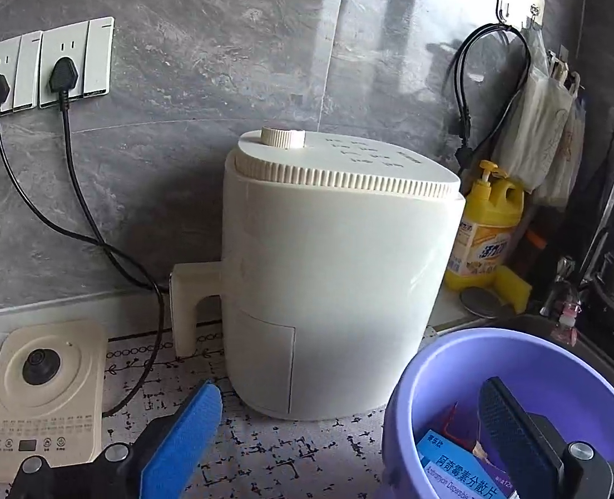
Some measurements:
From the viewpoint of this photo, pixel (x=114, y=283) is 40 cm away.
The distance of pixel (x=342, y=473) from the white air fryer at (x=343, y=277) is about 19 cm.
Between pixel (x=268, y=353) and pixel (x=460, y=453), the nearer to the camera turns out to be pixel (x=460, y=453).
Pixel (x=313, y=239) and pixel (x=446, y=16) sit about 44 cm from each other.
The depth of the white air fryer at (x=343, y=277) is 24 cm.
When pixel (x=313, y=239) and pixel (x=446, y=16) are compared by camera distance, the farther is pixel (x=446, y=16).
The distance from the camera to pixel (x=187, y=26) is 31 cm.
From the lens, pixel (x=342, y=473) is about 27 cm away.
